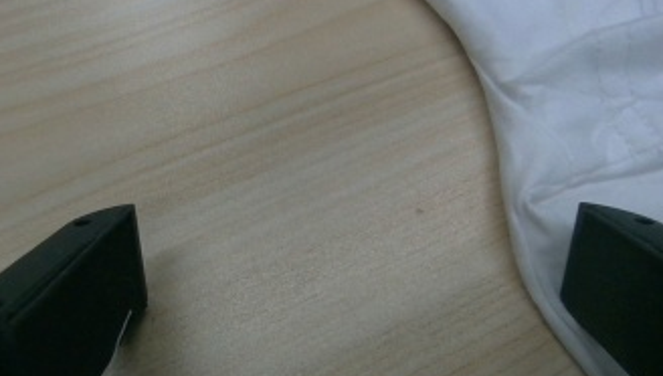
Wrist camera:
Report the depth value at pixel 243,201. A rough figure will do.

~0.11m.

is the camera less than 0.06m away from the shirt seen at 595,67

Nope.

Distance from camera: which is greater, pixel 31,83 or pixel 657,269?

Pixel 31,83.

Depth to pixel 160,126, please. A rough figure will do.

~0.12m.

